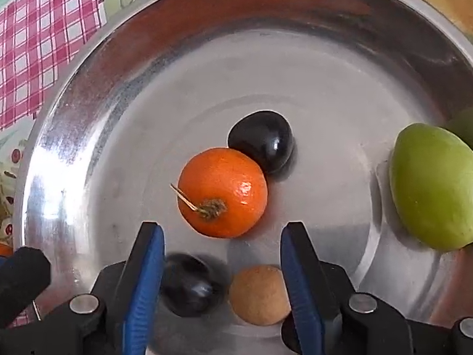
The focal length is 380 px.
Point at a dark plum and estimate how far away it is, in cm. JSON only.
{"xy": [261, 141], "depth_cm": 15.7}
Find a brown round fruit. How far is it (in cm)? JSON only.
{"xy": [259, 294], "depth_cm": 13.9}
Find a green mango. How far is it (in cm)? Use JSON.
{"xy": [440, 186], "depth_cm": 11.8}
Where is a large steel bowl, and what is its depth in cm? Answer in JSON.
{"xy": [344, 8], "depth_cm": 16.6}
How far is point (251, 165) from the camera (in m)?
0.15
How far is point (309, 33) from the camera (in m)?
0.18
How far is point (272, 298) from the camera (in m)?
0.14
